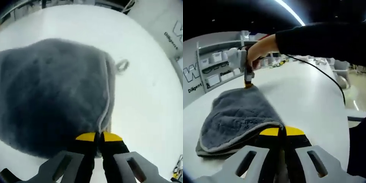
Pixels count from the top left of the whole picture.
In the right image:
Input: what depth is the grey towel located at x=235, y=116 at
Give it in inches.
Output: Roughly 5.9 in.
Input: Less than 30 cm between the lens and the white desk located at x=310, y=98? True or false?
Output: True.
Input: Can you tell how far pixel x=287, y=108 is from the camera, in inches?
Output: Roughly 7.4 in.
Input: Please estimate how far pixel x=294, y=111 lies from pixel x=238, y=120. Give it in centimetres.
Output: Roughly 11.9 cm.
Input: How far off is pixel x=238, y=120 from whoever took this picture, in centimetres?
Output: Roughly 13.9 cm.
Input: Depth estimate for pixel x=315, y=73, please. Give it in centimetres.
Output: Roughly 42.6 cm.
